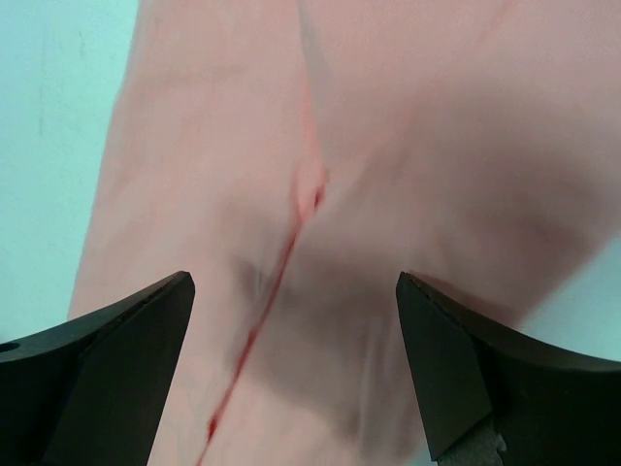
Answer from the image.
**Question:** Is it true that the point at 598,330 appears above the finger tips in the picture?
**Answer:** no

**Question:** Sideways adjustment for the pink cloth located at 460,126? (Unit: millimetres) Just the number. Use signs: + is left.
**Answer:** -61

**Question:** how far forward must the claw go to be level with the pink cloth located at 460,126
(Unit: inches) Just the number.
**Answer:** 1.5

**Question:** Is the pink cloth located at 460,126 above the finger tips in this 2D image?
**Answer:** yes

